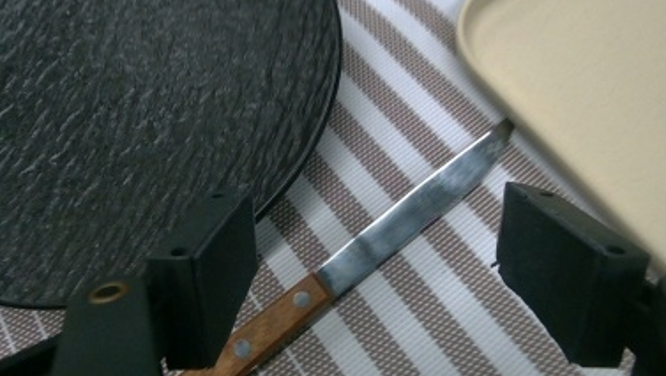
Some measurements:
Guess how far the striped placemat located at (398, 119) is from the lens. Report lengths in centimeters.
17.8 cm
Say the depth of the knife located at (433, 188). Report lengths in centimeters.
16.5 cm
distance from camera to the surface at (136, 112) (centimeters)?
18.5 cm
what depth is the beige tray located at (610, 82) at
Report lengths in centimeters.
16.6 cm
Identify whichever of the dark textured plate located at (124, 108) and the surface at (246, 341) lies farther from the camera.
The dark textured plate located at (124, 108)
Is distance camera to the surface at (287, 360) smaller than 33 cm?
Yes
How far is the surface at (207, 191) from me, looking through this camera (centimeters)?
16.4 cm
